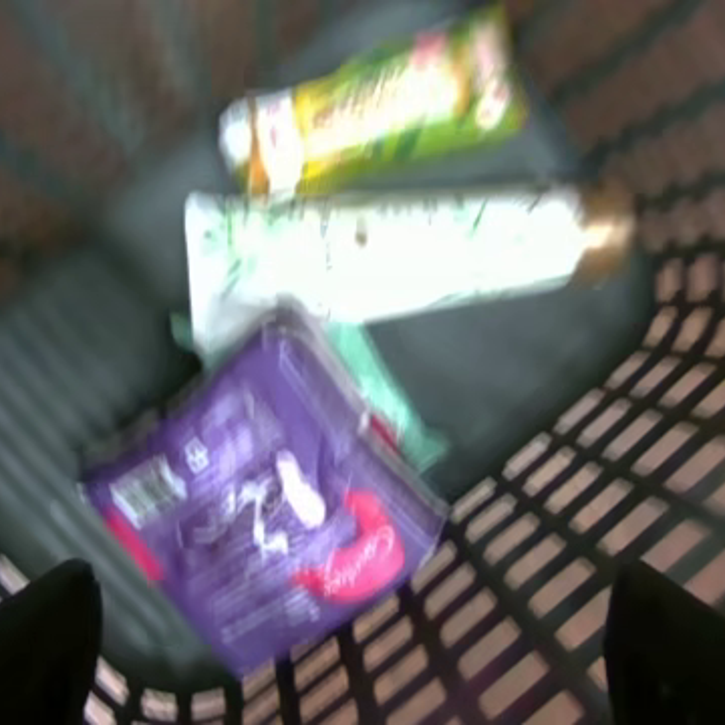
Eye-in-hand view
A vertical partition drawn in the image halfway between the green packet at 423,99 and the purple packet at 262,502 splits the picture in two. Which part holds the green packet at 423,99: right or left?
right

If you scatter-plot the objects' pixel coordinates on matplotlib's default y-up axes without inverting them, which of the purple packet at 262,502 or the green packet at 423,99 is plotted lower?
the green packet

